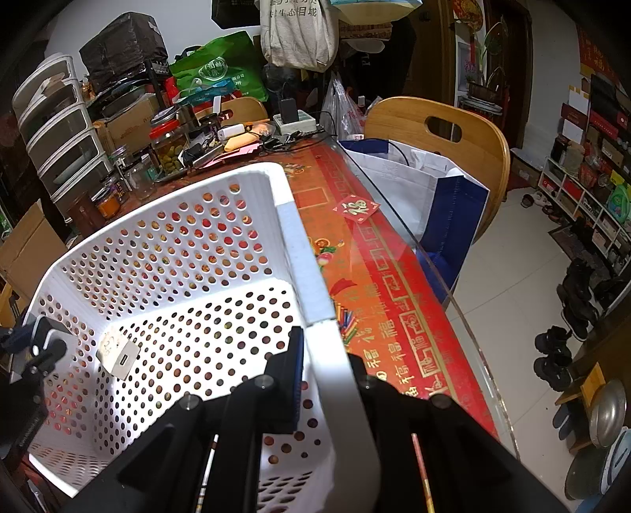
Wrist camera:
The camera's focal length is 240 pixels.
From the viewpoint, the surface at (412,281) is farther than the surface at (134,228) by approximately 5.9 cm.
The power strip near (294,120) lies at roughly 60.3 cm from the camera.
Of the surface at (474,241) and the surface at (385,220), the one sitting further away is the surface at (474,241).
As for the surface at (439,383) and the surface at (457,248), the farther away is the surface at (457,248).
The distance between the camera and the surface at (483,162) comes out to 42.3 cm.
